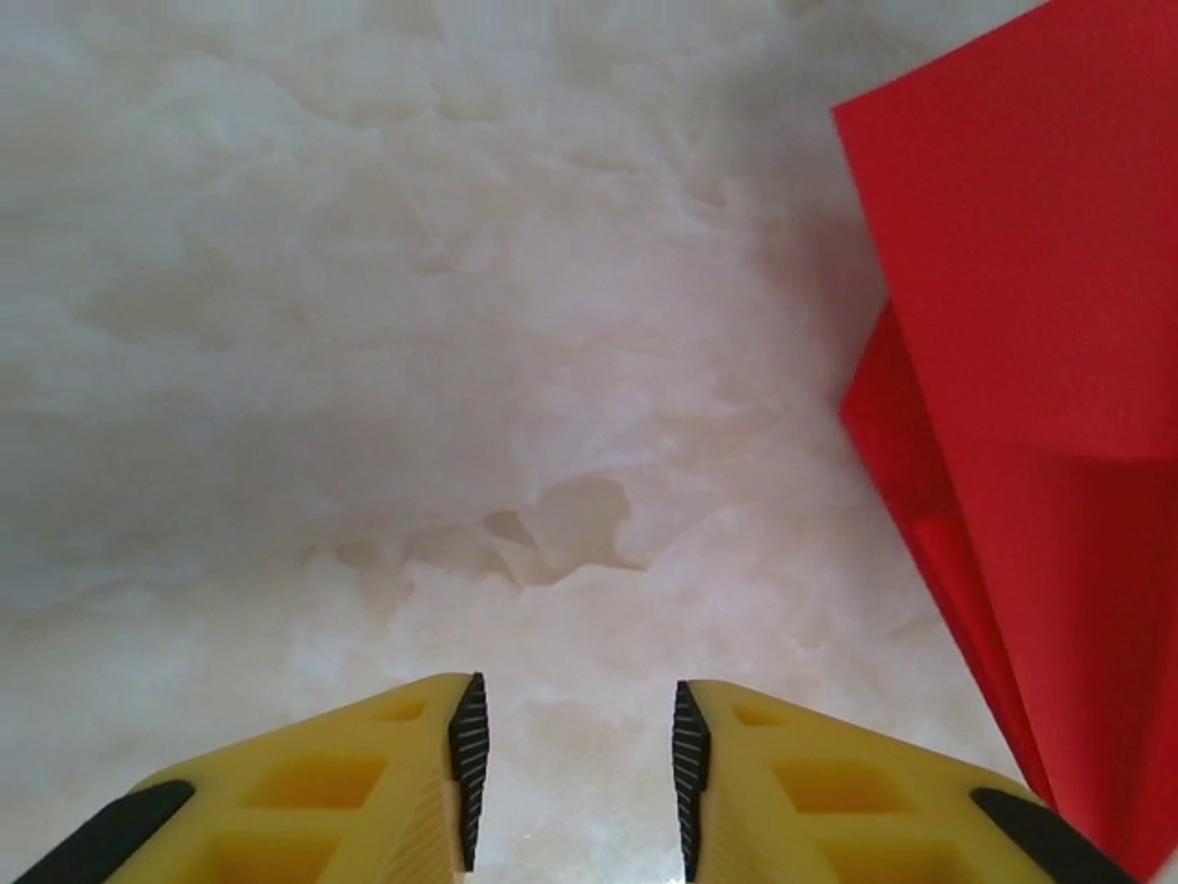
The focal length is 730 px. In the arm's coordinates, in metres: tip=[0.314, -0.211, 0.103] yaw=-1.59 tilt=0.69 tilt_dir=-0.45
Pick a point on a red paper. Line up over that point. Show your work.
Red paper: pixel (1031, 369)
Spot straight below the gripper: (461, 644)
Error right in the picture ≈ 0.113 m
Error up in the picture ≈ 0.062 m
Picture right, in the arm's axes = (cos(yaw), sin(yaw)) = (cos(-1.59), sin(-1.59)) = (-0.019, -1.000)
Picture up, in the arm's axes = (-sin(yaw), cos(yaw)) = (1.000, -0.019)
Move = error right × picture right + error up × picture up = 0.113 × (-0.019, -1.000) + 0.062 × (1.000, -0.019) = (0.060, -0.114) m
New position = tip + move = (0.314, -0.211) + (0.060, -0.114) = (0.374, -0.325) m
Length of the move = √(0.060² + (-0.114)²) = 0.129 m
Lined up to begin with (within 0.02 m)? 0.129 ≥ 0.02, so no
